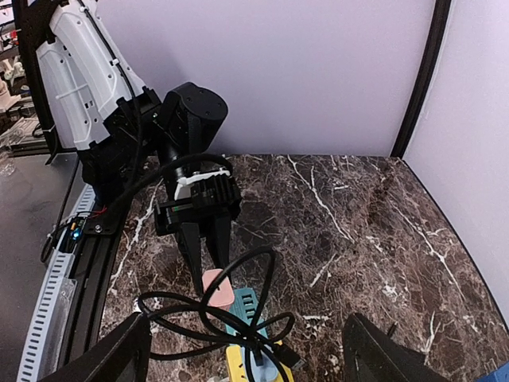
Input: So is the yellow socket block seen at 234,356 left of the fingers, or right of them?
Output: left
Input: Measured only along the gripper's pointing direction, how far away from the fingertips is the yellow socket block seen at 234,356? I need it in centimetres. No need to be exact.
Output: approx. 8 cm
